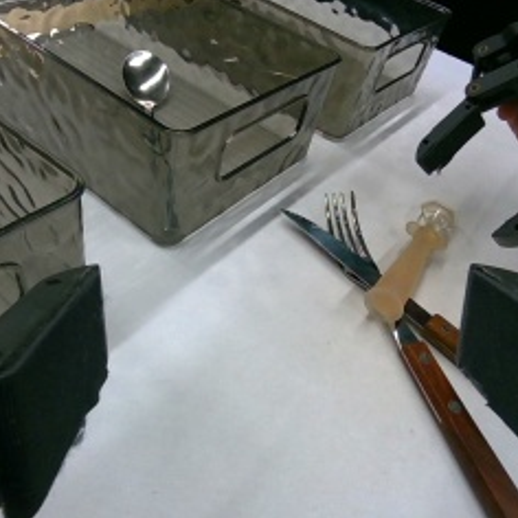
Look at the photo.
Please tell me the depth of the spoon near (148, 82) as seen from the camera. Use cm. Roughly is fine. 35 cm from the camera.
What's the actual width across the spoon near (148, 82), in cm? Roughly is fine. Roughly 4 cm.
